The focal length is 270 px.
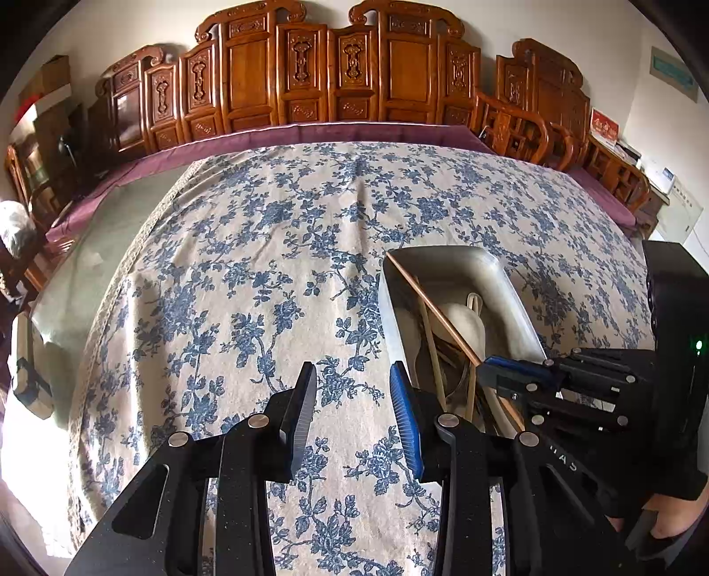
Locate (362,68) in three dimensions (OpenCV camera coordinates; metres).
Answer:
(0.037, -1.001, 0.852)

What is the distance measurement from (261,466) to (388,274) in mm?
205

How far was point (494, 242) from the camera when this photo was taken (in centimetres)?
34.6

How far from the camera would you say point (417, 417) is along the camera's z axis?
3.33 inches

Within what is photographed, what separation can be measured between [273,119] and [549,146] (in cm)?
109.7

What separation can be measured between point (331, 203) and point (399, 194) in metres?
0.110

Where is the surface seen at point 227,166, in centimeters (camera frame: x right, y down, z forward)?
(-26.6, -28.2, 47.6)

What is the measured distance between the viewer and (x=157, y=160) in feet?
2.840

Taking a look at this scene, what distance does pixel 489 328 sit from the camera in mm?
258

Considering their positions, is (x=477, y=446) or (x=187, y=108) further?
(x=187, y=108)

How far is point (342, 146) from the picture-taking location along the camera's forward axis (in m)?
0.530

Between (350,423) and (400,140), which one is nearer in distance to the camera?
(350,423)

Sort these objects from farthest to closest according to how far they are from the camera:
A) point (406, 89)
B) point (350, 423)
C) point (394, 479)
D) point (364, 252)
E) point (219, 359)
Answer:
1. point (406, 89)
2. point (364, 252)
3. point (219, 359)
4. point (350, 423)
5. point (394, 479)

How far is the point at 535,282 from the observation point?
30.2cm

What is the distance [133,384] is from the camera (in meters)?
0.195

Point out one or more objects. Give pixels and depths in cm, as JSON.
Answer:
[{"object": "tray", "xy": [448, 262], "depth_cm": 26.4}, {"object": "blue-flowered tablecloth", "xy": [265, 265], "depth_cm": 30.4}]

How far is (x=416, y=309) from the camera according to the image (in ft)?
0.868

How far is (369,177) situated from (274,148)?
26.0 centimetres
